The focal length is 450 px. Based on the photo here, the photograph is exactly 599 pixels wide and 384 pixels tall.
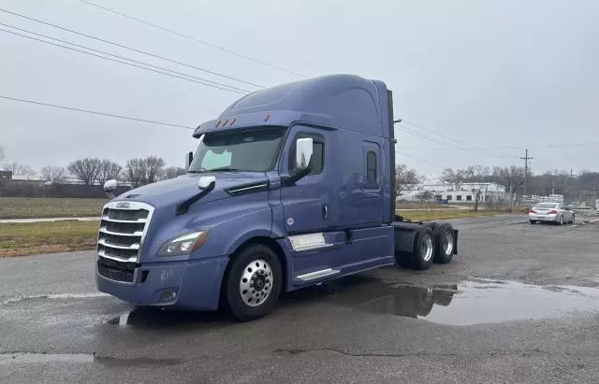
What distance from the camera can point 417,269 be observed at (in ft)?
31.9

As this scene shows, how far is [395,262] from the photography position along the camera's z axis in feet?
31.8

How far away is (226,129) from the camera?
22.4 ft

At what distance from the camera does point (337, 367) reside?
14.0 ft

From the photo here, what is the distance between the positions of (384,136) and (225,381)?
18.9 ft

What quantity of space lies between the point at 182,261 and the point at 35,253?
9.75m

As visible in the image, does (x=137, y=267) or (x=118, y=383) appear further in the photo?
(x=137, y=267)

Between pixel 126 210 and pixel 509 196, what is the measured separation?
205ft

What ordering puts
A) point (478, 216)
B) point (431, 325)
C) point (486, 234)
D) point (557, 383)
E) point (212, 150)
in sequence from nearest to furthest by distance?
point (557, 383)
point (431, 325)
point (212, 150)
point (486, 234)
point (478, 216)

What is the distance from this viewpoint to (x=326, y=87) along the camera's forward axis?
7.26 m

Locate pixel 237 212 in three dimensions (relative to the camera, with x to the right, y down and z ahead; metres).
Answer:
(-0.77, 0.26, 5.61)

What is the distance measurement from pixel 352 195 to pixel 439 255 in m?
4.24

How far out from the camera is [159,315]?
19.9 ft

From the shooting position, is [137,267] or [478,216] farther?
[478,216]

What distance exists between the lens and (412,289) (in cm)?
788

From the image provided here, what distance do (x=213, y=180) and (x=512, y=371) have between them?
12.1ft

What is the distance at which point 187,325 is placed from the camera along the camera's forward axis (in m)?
5.64

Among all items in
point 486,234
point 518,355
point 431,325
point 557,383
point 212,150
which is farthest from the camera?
point 486,234

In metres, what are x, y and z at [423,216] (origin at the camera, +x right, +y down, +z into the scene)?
(9.82, 1.93, 35.81)

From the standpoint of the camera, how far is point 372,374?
4.08 m

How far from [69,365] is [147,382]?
37.5 inches

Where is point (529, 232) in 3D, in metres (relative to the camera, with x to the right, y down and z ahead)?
(11.01, 1.93, 21.67)
